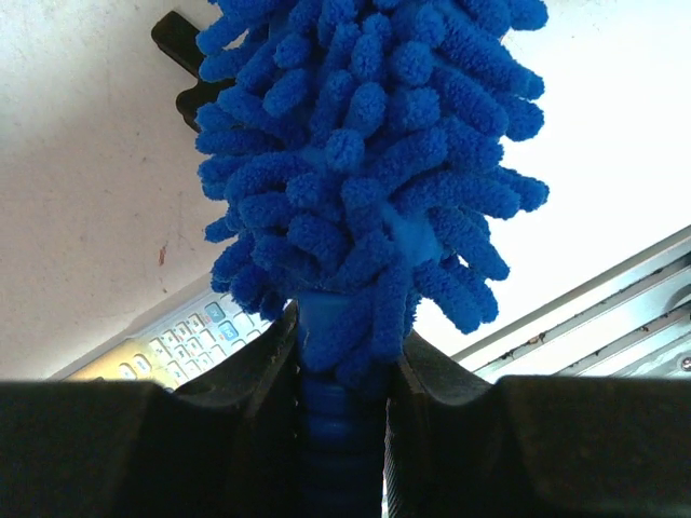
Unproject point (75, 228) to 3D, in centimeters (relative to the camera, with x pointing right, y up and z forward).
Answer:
(-15.5, 1.7, 24.0)

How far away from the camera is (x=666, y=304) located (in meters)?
0.271

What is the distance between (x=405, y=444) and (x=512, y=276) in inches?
7.98

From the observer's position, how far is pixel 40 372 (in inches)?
9.99

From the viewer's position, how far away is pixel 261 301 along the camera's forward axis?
0.371 ft

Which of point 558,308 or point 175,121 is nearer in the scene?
point 175,121

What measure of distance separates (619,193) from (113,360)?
31.6 centimetres

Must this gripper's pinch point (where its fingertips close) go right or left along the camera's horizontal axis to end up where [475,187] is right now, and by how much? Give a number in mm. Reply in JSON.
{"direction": "right", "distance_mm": 31}

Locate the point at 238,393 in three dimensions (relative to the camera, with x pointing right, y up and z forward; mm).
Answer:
(-18, -23, 72)

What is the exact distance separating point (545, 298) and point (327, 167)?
22.1 cm

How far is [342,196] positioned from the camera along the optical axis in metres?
0.089

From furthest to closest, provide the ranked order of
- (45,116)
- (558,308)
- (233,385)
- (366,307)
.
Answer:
(558,308) → (45,116) → (366,307) → (233,385)

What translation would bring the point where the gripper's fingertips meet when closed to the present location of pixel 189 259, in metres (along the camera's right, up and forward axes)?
(-0.090, 0.017, 0.098)

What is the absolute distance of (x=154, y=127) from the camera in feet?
0.766

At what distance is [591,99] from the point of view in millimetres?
245

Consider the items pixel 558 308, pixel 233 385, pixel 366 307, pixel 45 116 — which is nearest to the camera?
pixel 233 385

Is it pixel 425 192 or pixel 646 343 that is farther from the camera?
pixel 646 343

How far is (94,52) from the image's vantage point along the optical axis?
22.5 cm

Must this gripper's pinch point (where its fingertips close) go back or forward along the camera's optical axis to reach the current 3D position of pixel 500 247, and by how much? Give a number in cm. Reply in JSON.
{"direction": "forward", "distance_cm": 10.8}

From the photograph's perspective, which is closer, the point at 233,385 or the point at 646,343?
the point at 233,385

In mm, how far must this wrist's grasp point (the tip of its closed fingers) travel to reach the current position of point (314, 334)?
49

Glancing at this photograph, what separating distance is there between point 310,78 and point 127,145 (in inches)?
7.14

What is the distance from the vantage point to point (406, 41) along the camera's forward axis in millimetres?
89

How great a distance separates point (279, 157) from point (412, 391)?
5.8cm

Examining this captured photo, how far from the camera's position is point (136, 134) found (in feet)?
0.766

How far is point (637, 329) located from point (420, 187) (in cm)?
25.7

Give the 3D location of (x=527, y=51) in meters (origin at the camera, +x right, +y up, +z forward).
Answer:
(0.103, 0.118, 0.238)
